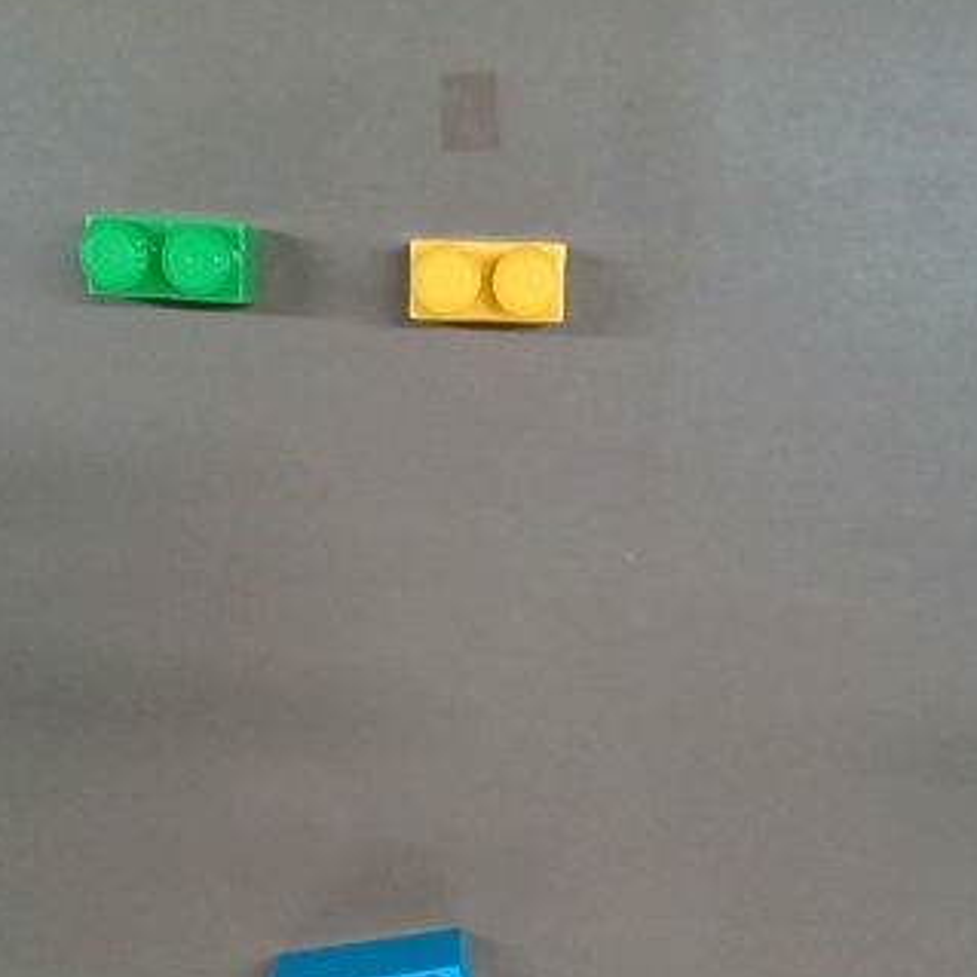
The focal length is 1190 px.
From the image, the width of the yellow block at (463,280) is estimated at 1.3 inches.
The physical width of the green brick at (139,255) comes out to 1.3 inches.
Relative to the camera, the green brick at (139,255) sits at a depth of 18.3 inches.
